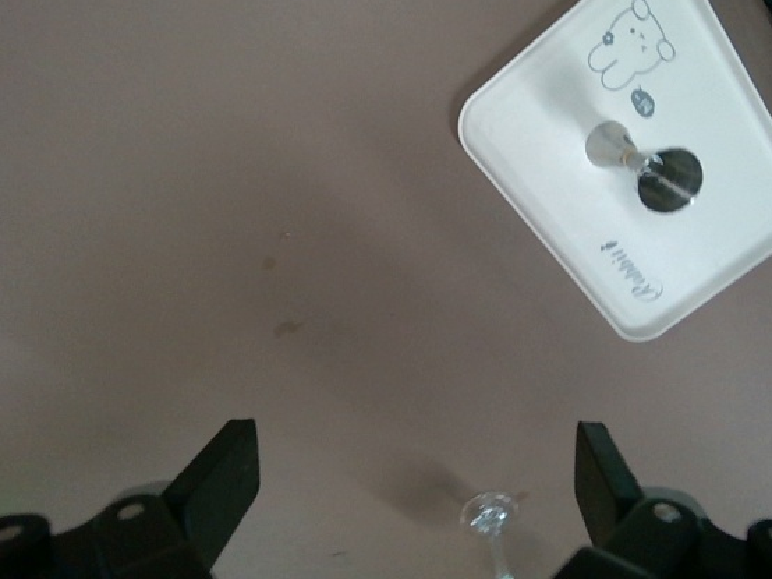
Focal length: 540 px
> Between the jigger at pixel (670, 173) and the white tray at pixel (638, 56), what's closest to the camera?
The jigger
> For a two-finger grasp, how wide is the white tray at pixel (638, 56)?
22.2 centimeters
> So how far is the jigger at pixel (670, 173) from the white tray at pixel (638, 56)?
14.0 centimeters
